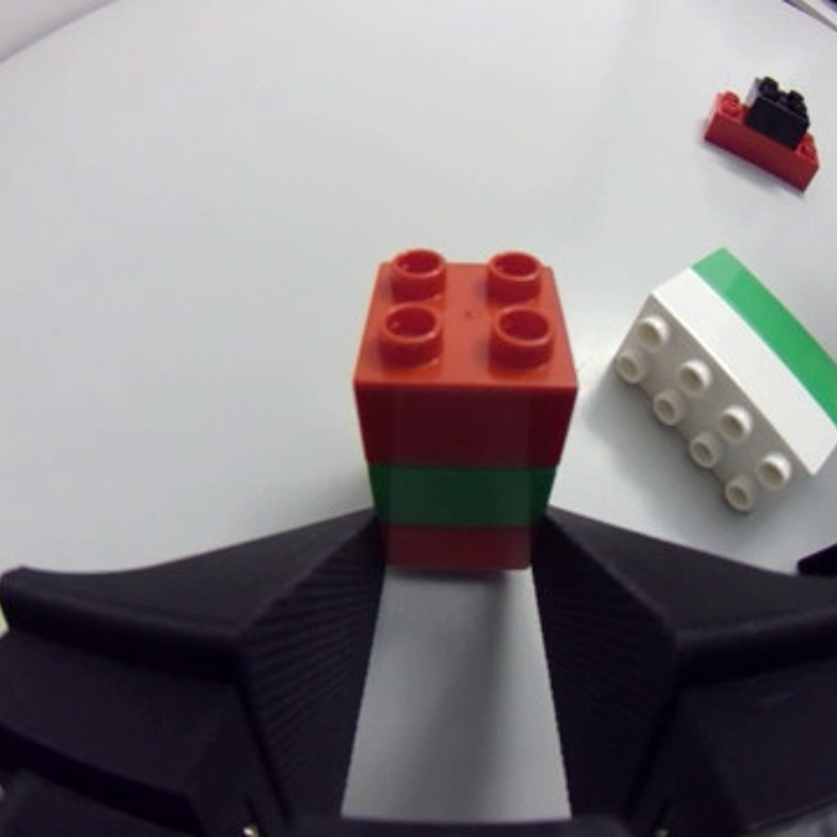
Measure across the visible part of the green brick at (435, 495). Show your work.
Physical size ~ 3.1 cm
Opposite edges: (372, 494), (546, 498)
Apparent size = sqrt((546 - 372)**2 + (498 - 494)**2) = 174 px
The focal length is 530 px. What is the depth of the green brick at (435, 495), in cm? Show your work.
Depth = focal length * physical size / apparent size = 530 * 3.1 / 174 = 9.4 cm
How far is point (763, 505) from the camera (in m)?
0.13
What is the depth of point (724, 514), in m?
0.13
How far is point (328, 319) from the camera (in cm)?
15.2
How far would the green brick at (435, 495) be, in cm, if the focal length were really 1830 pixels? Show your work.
Depth = focal length * physical size / apparent size = 1830 * 3.1 / 174 = 32.6 cm
